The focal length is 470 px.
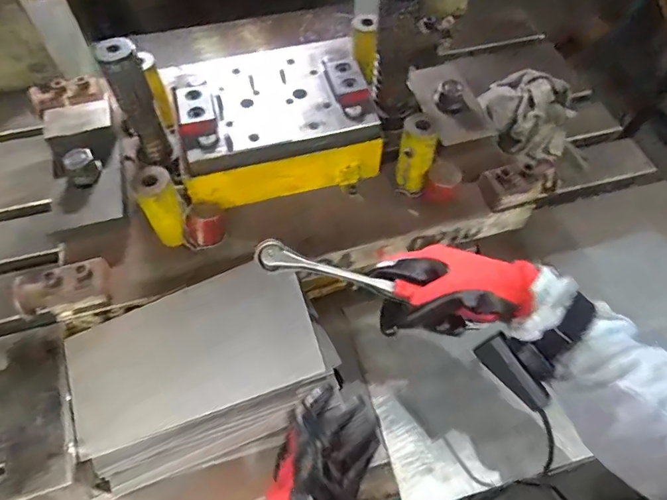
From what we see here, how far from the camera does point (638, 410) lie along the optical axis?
1.166ft

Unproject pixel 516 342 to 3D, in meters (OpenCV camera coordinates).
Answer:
(0.153, 0.078, 0.398)

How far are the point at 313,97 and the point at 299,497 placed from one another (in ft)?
1.41

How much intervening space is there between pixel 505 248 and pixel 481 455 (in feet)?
0.96

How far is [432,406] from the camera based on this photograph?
58.8 cm

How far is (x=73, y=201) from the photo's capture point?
578 millimetres

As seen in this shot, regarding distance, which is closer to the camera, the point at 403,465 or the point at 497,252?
the point at 403,465

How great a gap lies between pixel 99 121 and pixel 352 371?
1.497 feet

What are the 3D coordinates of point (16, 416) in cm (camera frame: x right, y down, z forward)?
(-31.2, 16.4, 46.7)

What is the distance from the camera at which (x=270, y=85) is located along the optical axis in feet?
1.92

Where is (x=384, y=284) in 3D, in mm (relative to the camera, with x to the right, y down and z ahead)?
(45, 31, 419)

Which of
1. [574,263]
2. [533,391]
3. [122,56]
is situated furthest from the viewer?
[574,263]

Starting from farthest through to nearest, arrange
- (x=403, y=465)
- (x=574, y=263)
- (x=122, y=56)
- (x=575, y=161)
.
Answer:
(x=575, y=161) → (x=574, y=263) → (x=403, y=465) → (x=122, y=56)

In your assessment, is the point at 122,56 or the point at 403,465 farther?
the point at 403,465

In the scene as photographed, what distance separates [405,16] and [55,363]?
1.715 feet

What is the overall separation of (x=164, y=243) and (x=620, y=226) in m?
0.73

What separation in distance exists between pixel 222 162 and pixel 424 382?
36.4 cm

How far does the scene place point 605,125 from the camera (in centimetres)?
87.3

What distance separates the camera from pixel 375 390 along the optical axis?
1.968ft

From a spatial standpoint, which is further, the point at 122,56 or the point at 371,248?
the point at 371,248

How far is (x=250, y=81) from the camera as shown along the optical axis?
23.20 inches

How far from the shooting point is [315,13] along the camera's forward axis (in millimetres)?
1373

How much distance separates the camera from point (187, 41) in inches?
52.44
